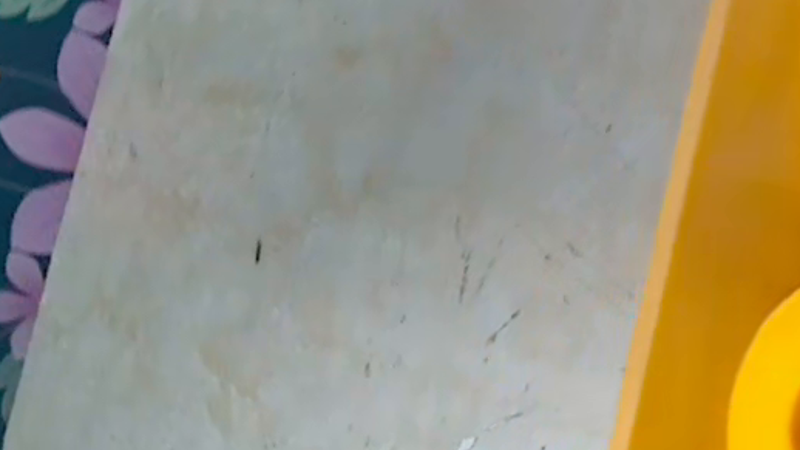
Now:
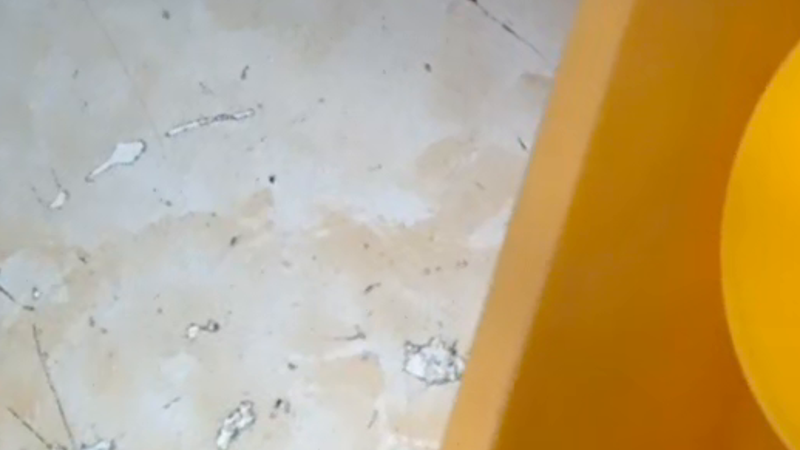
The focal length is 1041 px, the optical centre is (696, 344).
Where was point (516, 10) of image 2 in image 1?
hidden
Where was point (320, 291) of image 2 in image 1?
out of view
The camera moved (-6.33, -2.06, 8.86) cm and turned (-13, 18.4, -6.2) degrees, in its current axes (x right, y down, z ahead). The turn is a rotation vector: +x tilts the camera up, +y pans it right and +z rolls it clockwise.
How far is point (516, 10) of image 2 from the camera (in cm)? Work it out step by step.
Match in image 1: hidden, so can't triangulate
Depth: about 17.4 cm
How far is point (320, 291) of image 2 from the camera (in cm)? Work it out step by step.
Match in image 1: out of view, so can't triangulate
Depth: about 18.3 cm
